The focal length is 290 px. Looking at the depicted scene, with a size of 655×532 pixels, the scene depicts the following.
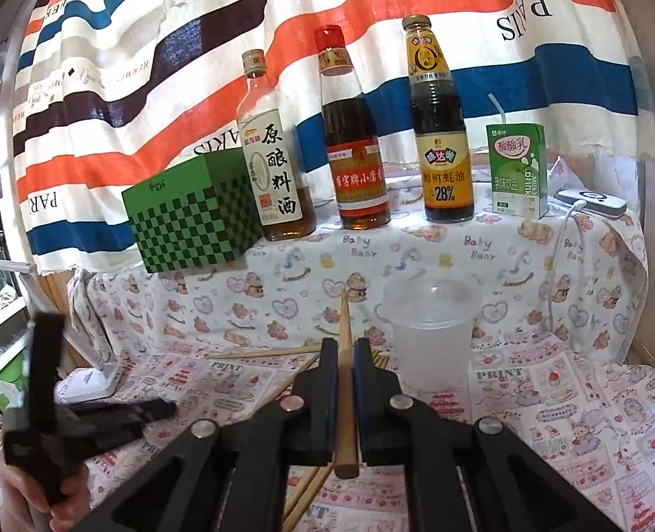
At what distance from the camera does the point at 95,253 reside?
417 millimetres

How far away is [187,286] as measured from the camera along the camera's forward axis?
0.394 metres

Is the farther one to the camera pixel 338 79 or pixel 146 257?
pixel 146 257

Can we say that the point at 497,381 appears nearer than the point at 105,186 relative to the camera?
Yes

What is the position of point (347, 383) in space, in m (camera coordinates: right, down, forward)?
(0.007, 0.042, 0.096)

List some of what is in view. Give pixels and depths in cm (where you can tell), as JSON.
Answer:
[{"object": "clear plastic cup", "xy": [430, 331]}, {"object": "teddy-bear print tablecloth", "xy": [559, 406], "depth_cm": 18.2}, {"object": "green checkered box", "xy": [191, 222], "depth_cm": 32.3}, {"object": "milk carton", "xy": [519, 170], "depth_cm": 25.5}]

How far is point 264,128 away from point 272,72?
89mm

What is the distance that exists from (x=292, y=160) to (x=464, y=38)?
0.873 feet

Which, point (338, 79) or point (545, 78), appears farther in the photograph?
point (338, 79)

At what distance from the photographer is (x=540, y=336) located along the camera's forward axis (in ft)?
0.910

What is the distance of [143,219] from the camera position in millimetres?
339

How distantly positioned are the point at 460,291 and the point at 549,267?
13.4 cm

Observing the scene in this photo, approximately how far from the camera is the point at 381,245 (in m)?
0.307

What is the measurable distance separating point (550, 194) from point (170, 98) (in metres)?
0.553

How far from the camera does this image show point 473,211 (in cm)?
29.4

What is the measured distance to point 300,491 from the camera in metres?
0.183

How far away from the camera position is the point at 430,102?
0.250 metres

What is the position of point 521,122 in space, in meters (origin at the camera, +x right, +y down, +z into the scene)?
(0.236, -0.180, 0.264)
